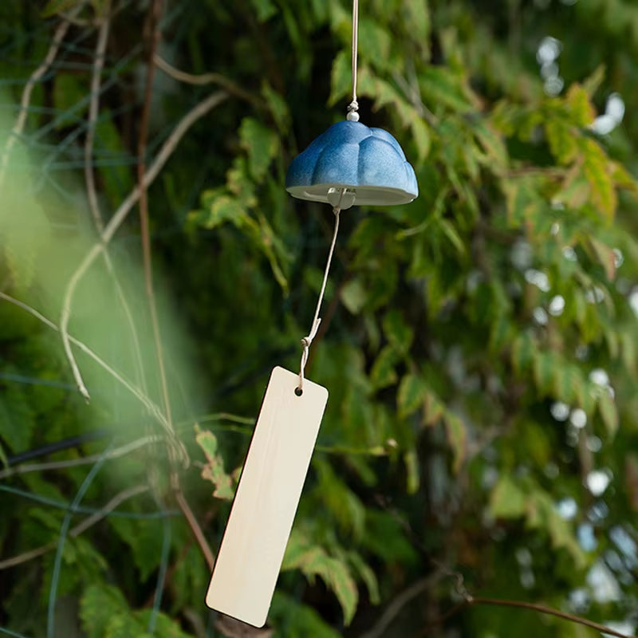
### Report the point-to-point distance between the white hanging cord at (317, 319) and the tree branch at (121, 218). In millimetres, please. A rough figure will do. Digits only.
330

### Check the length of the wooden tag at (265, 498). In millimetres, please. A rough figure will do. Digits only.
119

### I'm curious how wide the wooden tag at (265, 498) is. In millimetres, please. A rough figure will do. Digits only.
29

